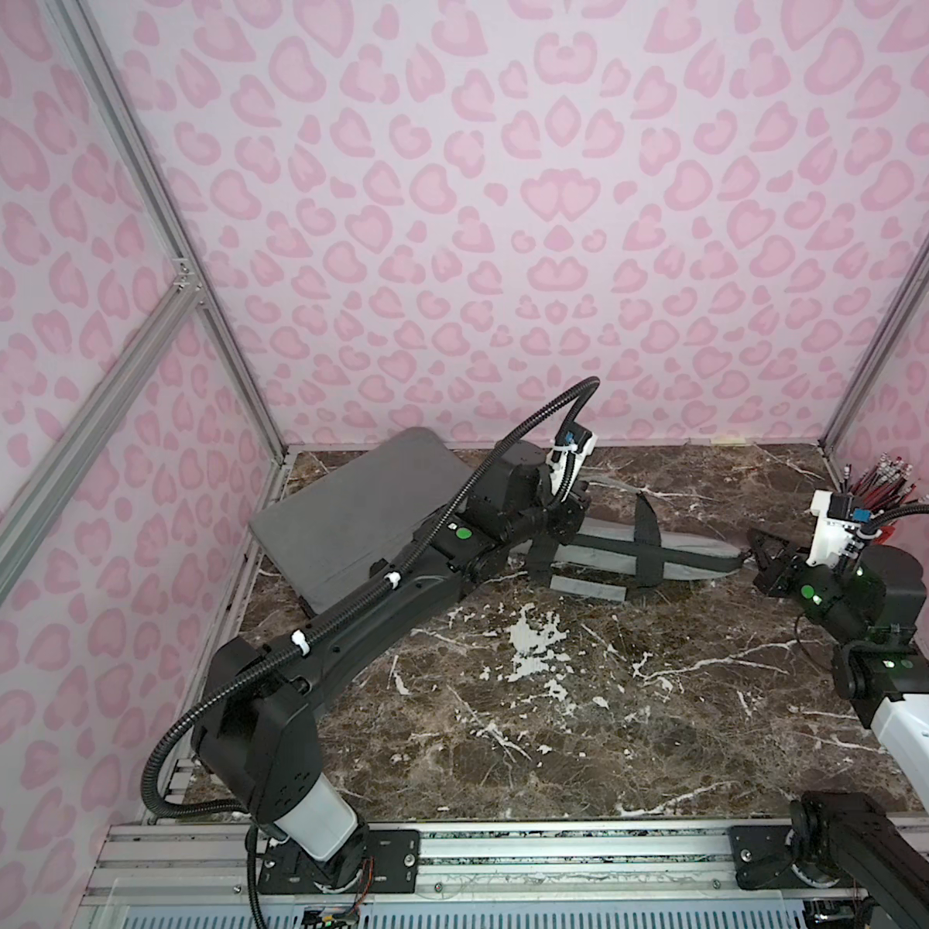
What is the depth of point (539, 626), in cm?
96.9
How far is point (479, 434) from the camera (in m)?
1.267
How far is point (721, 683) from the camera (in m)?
0.906
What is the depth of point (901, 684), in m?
0.560
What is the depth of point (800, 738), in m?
0.854
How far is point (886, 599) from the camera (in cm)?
57.4
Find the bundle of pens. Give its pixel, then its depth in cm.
(882, 478), 93.3 cm
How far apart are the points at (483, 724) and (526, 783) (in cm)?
10.5
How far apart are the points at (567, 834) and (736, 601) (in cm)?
46.1
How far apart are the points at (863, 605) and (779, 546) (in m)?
0.134
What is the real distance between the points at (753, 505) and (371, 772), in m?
0.824
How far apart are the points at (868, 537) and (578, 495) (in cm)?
33.4
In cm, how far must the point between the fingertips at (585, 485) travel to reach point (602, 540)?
8.0
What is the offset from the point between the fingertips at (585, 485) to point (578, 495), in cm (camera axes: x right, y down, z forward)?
-1.8, 1.3, -9.4
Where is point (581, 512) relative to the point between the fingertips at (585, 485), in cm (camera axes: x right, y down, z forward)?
-1.7, 3.3, -10.5
